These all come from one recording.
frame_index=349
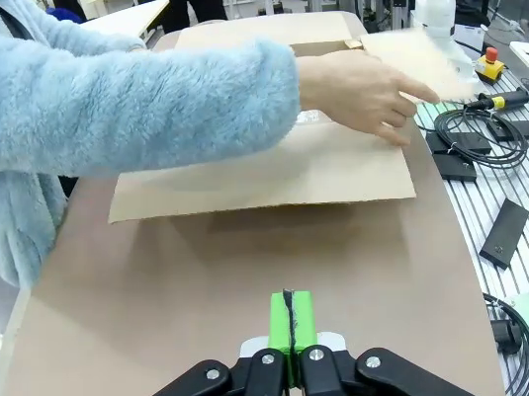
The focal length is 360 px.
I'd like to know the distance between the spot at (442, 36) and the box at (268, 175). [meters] 0.712 meters
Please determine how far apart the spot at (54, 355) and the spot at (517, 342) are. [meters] 0.627 meters
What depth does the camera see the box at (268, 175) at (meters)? 0.403 meters
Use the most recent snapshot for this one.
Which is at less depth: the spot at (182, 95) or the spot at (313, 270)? The spot at (182, 95)
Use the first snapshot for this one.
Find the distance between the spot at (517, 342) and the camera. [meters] 0.390 meters
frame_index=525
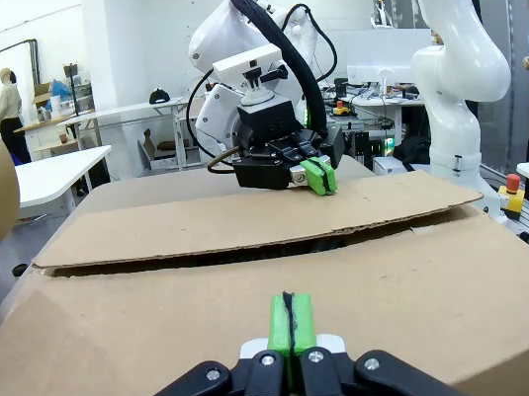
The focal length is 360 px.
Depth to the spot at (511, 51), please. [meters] 2.684 meters
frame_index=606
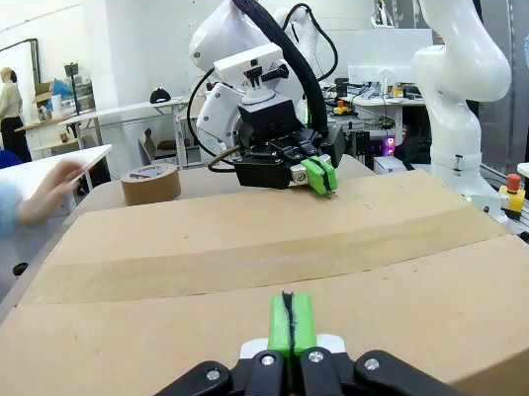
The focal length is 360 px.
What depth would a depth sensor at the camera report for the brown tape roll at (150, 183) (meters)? 0.592 meters
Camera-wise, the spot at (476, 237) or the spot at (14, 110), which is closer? The spot at (476, 237)
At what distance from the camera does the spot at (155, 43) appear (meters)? 4.625 meters
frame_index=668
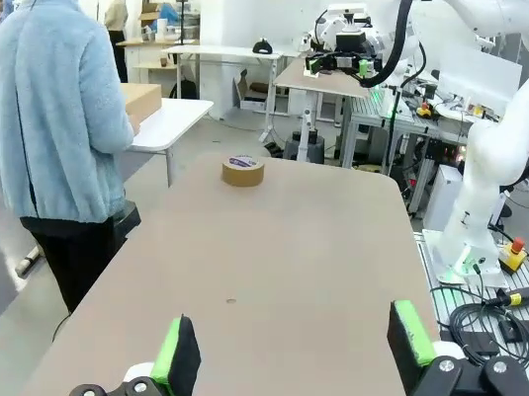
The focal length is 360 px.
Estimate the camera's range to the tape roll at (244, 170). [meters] 0.865 meters
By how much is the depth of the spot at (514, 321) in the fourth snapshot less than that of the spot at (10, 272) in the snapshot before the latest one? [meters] 1.375 meters
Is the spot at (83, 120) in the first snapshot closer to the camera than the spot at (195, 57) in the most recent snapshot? Yes
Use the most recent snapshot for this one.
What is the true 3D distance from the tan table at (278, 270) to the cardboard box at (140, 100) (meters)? 0.939 meters
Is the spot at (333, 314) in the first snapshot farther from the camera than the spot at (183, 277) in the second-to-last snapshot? Yes
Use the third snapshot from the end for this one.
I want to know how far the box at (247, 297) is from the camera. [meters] 0.182 meters
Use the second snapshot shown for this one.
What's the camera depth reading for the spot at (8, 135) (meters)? 3.729 meters
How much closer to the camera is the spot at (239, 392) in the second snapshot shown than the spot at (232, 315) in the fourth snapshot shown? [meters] 0.447 meters
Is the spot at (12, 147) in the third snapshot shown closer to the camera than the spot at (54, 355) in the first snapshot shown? No
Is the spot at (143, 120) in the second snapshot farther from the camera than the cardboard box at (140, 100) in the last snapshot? Yes
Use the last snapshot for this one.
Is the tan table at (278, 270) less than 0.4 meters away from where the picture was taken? No
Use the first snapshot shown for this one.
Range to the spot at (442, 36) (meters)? 0.781 meters
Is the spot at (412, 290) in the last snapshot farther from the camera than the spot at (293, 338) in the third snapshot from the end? Yes
